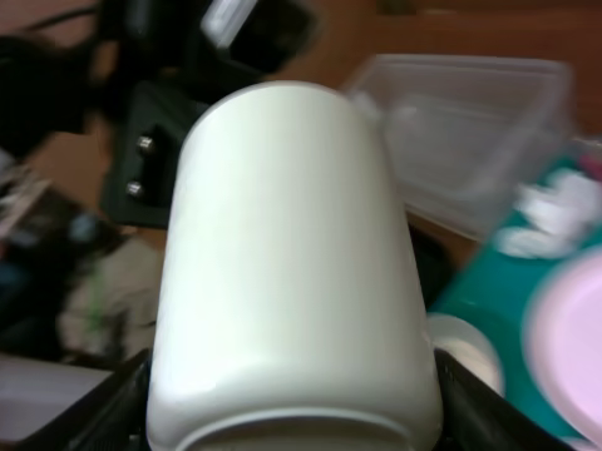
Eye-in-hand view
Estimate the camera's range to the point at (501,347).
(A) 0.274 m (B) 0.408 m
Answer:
(B)
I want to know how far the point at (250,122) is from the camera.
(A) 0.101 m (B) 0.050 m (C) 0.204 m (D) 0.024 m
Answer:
(A)
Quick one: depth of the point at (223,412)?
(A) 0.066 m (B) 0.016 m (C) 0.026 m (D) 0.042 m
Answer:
(A)
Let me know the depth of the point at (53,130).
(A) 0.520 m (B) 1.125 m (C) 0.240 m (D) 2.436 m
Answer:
(C)
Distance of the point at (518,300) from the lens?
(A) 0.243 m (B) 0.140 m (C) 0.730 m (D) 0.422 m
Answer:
(D)
